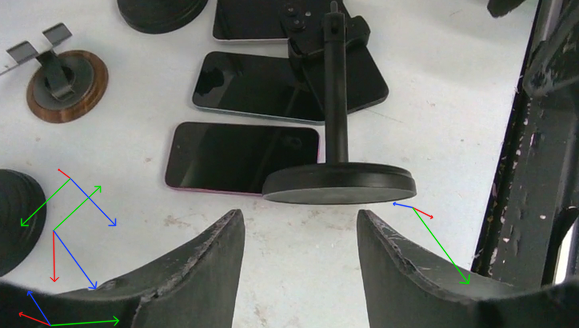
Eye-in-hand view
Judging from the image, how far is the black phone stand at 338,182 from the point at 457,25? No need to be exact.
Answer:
Close to 27 centimeters.
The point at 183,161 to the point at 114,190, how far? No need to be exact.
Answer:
It comes to 8 centimeters.
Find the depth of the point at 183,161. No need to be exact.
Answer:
I'd estimate 34 centimeters.
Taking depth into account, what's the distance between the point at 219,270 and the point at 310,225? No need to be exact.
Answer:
About 21 centimeters, straight-line.
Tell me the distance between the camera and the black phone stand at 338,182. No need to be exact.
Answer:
21 centimeters or so.
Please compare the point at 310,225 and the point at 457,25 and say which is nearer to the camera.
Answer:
The point at 310,225 is closer to the camera.
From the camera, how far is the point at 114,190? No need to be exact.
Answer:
35 centimeters or so.
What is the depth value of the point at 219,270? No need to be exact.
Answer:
I'd say 11 centimeters.
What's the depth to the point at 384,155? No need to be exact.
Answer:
I'd estimate 32 centimeters.
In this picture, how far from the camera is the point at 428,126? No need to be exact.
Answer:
It's about 33 centimeters away.
